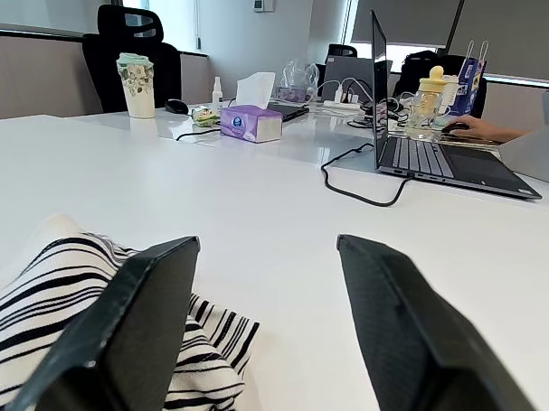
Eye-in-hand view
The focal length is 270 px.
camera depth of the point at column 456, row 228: 33.6cm.
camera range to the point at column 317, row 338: 17.8cm.
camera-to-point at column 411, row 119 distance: 86.9cm.
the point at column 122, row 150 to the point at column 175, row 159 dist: 11.2cm.
